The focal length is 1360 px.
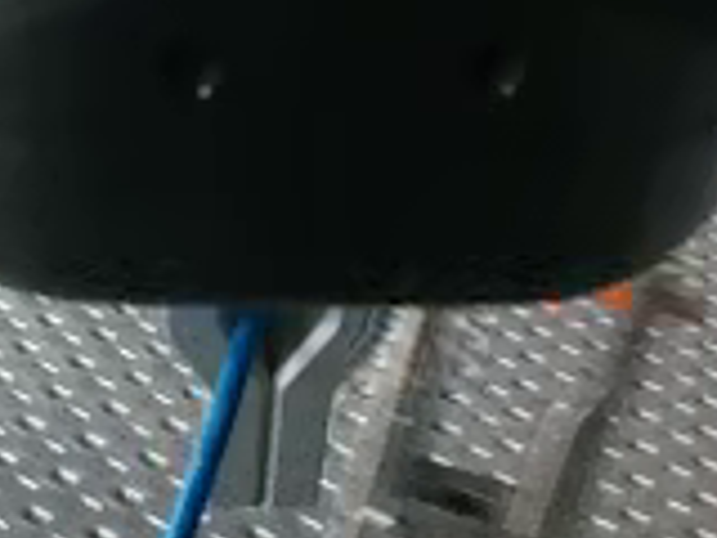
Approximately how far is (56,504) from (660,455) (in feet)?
0.647

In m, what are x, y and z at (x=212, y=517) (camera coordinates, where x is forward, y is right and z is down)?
(0.379, -0.040, 0.070)

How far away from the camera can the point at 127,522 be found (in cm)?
37.0

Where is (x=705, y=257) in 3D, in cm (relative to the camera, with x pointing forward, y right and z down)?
(59.3, 14.1, -0.3)

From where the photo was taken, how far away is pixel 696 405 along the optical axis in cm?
48.3

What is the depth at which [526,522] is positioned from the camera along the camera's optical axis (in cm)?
19.6

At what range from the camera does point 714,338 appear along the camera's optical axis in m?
0.531

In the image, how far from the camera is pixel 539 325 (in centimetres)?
51.7

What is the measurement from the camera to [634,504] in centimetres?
42.5

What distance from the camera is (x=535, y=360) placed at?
493 millimetres

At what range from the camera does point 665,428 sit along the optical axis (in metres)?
0.467

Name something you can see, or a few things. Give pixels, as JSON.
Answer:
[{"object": "orange-tipped clip", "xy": [593, 401]}]
